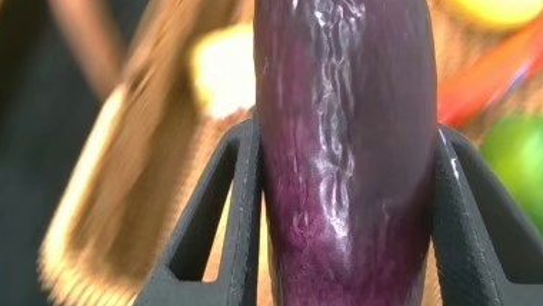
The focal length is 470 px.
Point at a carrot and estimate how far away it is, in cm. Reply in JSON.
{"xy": [479, 83], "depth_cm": 28.3}
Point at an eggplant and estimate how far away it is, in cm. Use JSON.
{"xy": [343, 37], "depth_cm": 9.3}
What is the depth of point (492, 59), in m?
0.292
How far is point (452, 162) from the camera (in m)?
0.104
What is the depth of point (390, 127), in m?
0.096
